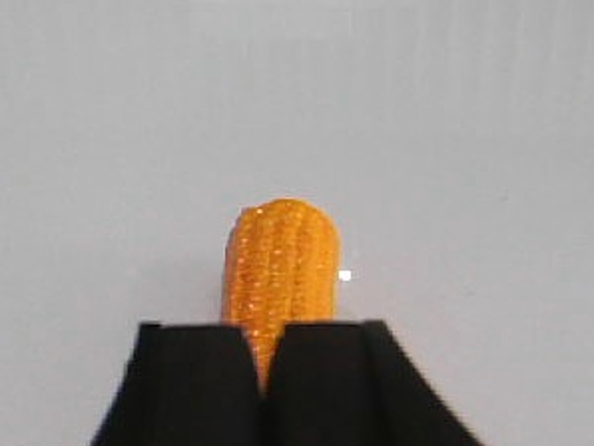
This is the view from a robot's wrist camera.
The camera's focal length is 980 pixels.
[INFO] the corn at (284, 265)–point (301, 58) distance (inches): 12.2
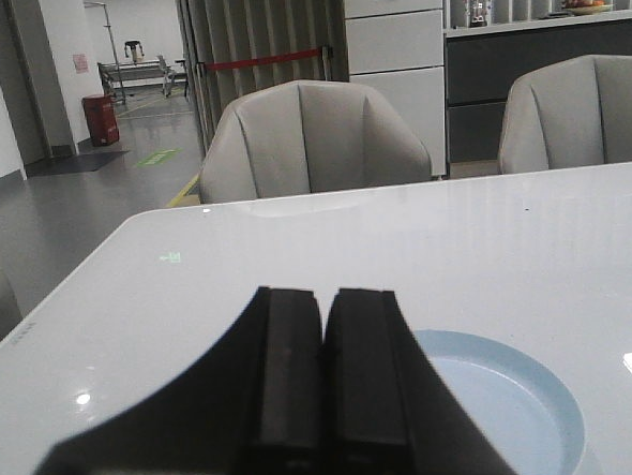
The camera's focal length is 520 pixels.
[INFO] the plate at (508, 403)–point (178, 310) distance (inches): 13.5
